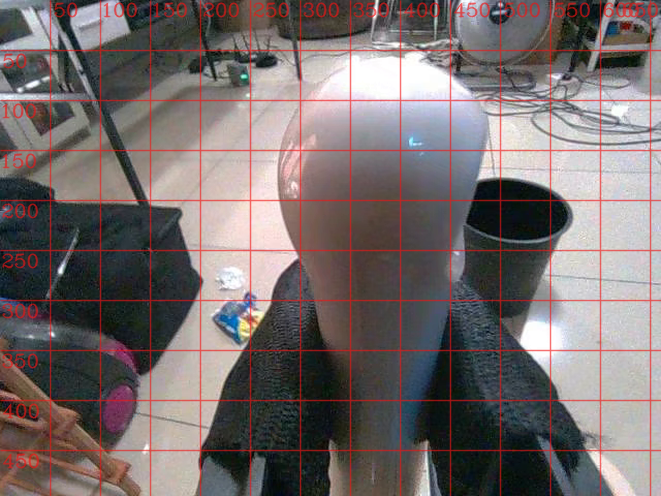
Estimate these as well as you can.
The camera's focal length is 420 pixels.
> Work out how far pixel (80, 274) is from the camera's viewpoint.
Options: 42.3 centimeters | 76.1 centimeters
76.1 centimeters
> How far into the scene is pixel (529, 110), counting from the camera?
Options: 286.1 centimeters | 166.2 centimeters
166.2 centimeters
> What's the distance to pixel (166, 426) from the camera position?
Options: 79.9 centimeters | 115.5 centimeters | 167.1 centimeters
79.9 centimeters
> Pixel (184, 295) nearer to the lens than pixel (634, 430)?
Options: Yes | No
No
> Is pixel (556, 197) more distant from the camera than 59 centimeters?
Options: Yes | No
Yes
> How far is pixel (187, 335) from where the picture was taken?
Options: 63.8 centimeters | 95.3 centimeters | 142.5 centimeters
95.3 centimeters
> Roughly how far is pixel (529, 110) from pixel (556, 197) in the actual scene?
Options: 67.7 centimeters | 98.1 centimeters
98.1 centimeters
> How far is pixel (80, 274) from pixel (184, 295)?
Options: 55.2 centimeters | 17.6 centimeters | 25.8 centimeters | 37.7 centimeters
25.8 centimeters
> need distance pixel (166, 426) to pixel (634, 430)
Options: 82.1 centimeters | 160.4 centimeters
82.1 centimeters
